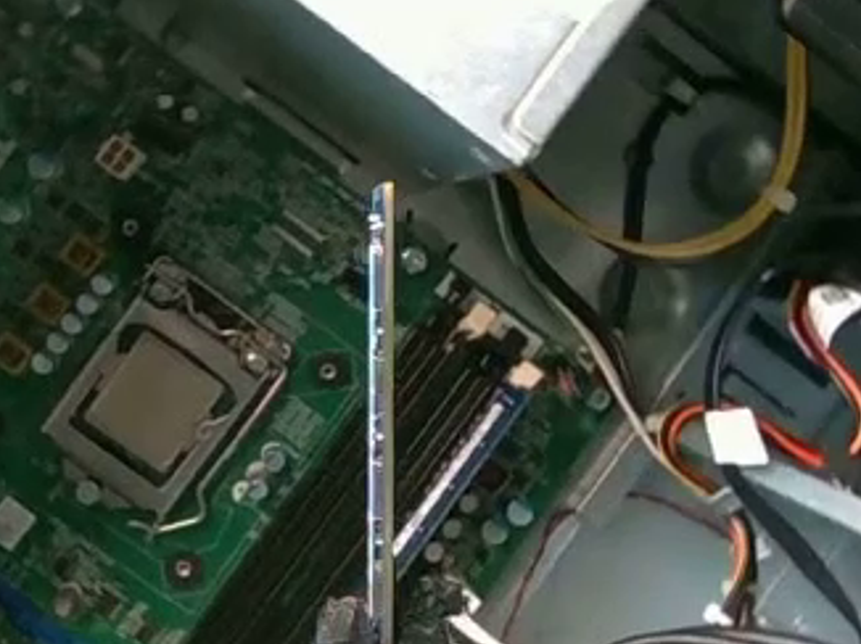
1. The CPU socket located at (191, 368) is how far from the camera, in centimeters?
31.7 centimeters
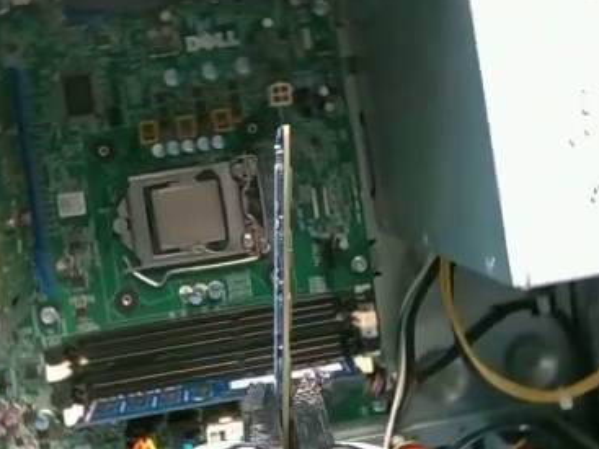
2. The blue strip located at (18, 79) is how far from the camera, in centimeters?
31.8 centimeters
